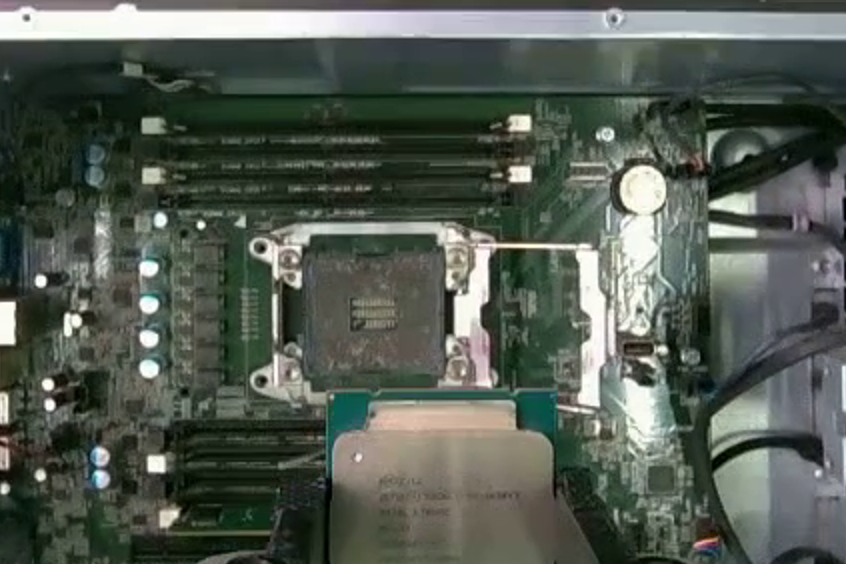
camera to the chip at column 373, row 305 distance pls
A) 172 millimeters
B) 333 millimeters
B
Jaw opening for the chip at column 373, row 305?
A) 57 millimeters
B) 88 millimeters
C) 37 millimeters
A
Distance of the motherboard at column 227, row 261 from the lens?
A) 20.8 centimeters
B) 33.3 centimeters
B
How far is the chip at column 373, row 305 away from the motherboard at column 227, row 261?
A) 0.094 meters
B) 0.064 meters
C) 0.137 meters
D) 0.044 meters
B
